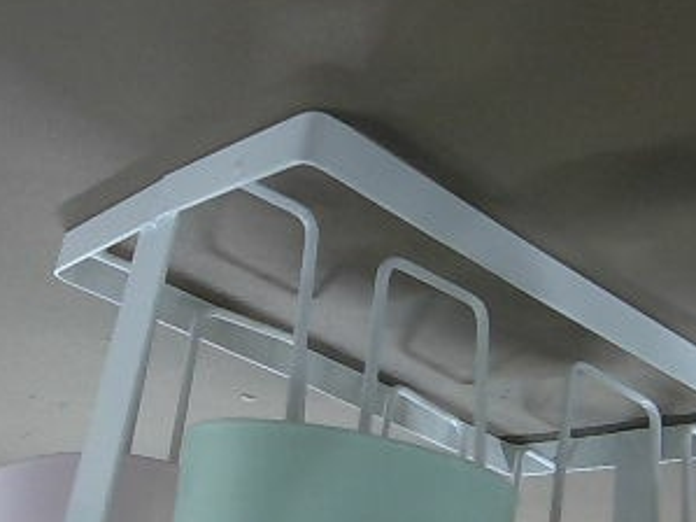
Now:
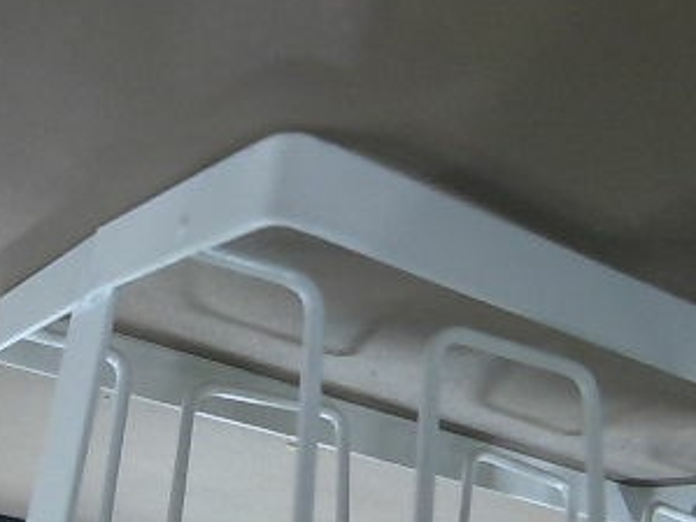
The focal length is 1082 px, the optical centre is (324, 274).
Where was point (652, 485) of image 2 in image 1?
[523, 442]
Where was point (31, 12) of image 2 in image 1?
[182, 23]
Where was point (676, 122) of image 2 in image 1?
[539, 121]
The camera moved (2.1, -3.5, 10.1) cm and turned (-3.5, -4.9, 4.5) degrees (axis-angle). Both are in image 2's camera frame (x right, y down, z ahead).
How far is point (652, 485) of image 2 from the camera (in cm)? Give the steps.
In image 1: (523, 442)
Lens distortion: small
With the camera's turn undone = (523, 442) rotated by (3.5, 4.9, -4.5) degrees = (629, 358)
Disparity in y = 358 - 485 = -127 px
Pixels from centre = 358 - 274 = 84 px
Depth = (focal length × move down - pixels from centre × move ahead) / disparity = (1082 × (-3.5) - 84 × 10.1) / (-127) = (-3787 - 848.4) / (-127) = -4635.4 / (-127) = 36.5 cm
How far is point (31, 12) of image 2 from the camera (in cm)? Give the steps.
In image 1: (182, 23)
Lens distortion: small
With the camera's turn undone = (182, 23) rotated by (3.5, 4.9, -4.5) degrees = (252, -37)
Disparity in x = 252 - 31 = 221 px
Pixels from centre = 252 - 324 = -72 px
Depth = (focal length × move right - pixels from centre × move ahead) / disparity = (1082 × 2.1 - (-72) × 10.1) / 221 = (2272.2 - (-727.2)) / 221 = 2999.4 / 221 = 13.6 cm
